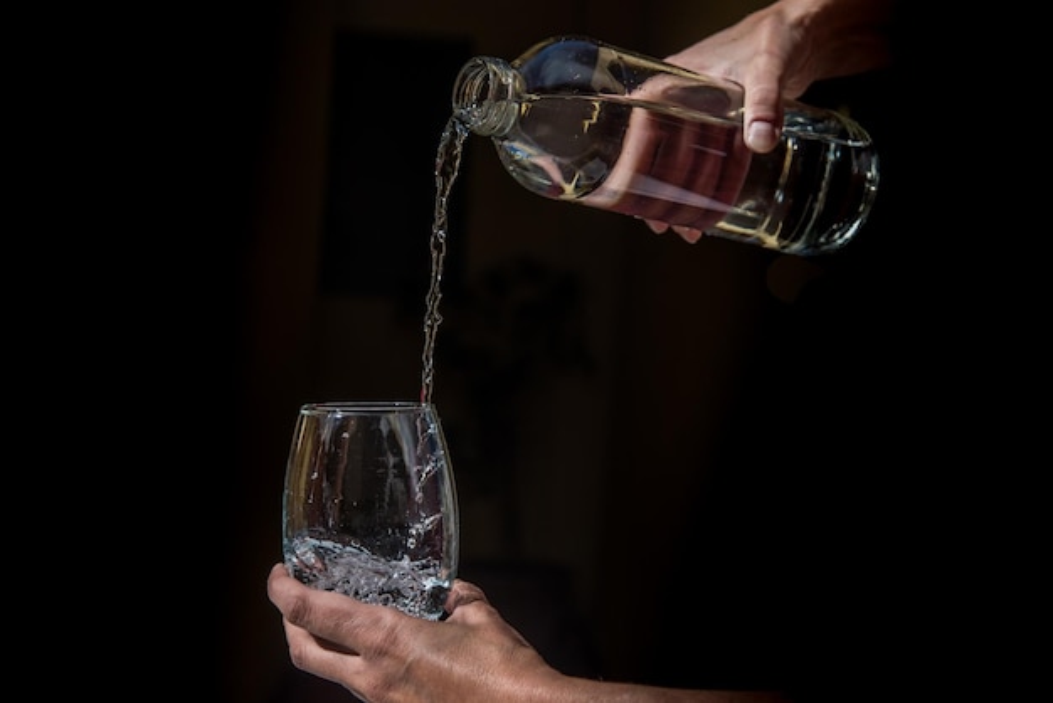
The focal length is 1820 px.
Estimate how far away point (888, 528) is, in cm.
123.4
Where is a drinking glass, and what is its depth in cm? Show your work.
Position in the image: (372, 505)
Endpoints: (342, 402), (404, 611)
Apparent size = √((404 − 342)² + (611 − 402)²) = 218 px
True size ≈ 11.9 cm
Depth = focal length × true size ÷ apparent size = 1820 × 11.9 ÷ 218 = 99.3 cm
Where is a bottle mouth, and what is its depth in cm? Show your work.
Position in the image: (486, 96)
Endpoints: (485, 56), (488, 135)
Apparent size = √((488 − 485)² + (135 − 56)²) = 79 px
True size ≈ 4.5 cm
Depth = focal length × true size ÷ apparent size = 1820 × 4.5 ÷ 79 = 103.7 cm
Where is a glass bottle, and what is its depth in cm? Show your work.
Position in the image: (668, 147)
Endpoints: (456, 86), (870, 204)
Apparent size = √((870 − 456)² + (204 − 86)²) = 430 px
True size ≈ 25.5 cm
Depth = focal length × true size ÷ apparent size = 1820 × 25.5 ÷ 430 = 107.9 cm
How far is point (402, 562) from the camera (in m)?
0.995
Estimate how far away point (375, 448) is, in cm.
98.6
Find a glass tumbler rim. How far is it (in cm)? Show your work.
Position in the image: (364, 407)
Endpoints: (300, 407), (433, 406)
Apparent size = √((433 − 300)² + (407 − 406)²) = 133 px
True size ≈ 7.3 cm
Depth = focal length × true size ÷ apparent size = 1820 × 7.3 ÷ 133 = 99.9 cm
